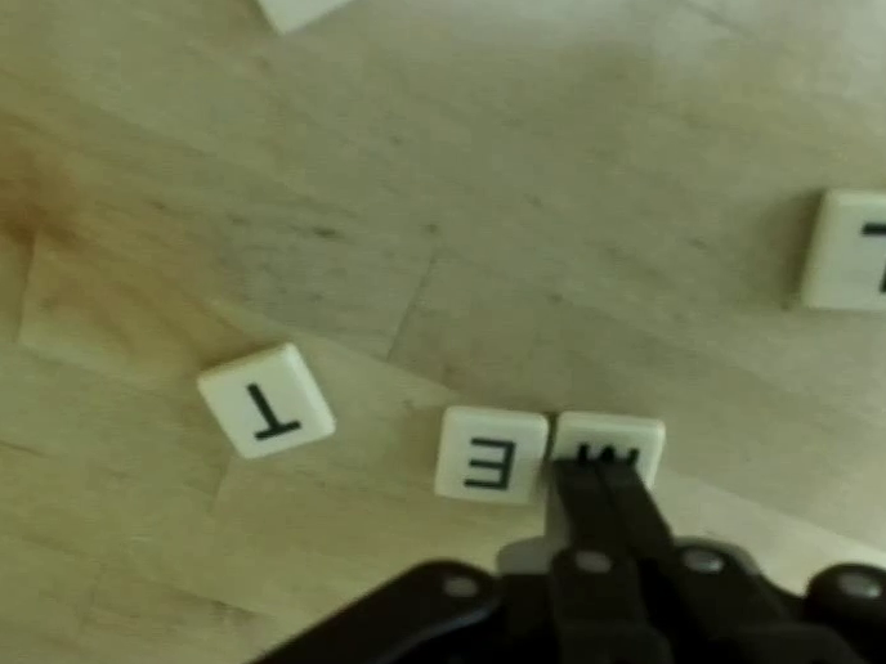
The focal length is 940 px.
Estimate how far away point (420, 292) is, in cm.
15.6
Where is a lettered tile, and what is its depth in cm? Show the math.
Pixel: (881, 230)
Edge pixels: (874, 309), (880, 192)
Span in the image = sqrt((880 - 874)**2 + (309 - 192)**2) = 117 px
True span ~ 1.8 cm
Depth = focal length * true span / span in the image = 940 * 1.8 / 117 = 14.5 cm
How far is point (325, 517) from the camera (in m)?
0.185
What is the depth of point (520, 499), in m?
0.175
